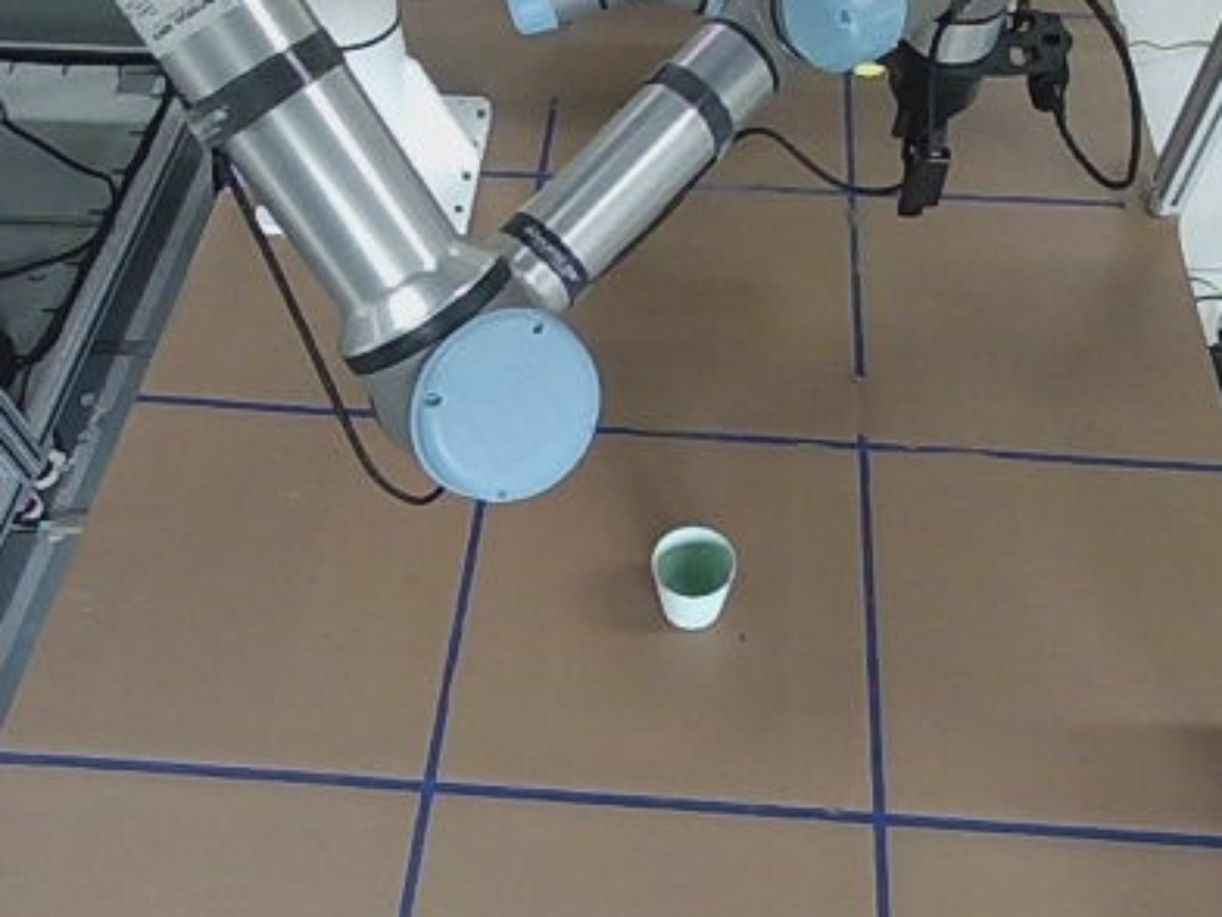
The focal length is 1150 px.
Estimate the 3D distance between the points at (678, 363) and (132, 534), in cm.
60.4
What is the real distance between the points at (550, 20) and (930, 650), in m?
0.83
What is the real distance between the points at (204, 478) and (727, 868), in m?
0.67
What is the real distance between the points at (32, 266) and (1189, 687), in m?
2.29
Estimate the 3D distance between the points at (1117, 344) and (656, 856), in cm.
78.6
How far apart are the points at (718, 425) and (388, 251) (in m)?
0.65
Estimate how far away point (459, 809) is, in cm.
101.0
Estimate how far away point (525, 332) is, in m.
0.66
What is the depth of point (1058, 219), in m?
1.45
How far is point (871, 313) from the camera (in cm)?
134.6
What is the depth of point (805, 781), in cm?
102.8
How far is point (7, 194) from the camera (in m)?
2.52
